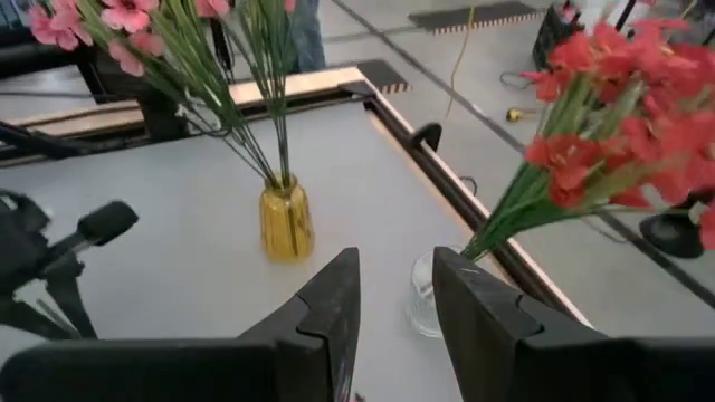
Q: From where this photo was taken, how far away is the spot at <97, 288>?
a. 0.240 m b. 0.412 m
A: b
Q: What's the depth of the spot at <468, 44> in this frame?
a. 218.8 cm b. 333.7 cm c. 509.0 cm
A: b
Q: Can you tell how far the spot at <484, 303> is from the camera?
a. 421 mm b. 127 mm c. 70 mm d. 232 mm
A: c
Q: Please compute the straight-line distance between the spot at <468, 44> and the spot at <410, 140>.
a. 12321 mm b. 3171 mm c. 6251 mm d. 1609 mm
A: b
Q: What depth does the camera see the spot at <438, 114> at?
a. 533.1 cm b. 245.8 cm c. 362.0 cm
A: b
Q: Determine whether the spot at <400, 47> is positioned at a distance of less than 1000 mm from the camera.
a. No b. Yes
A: a
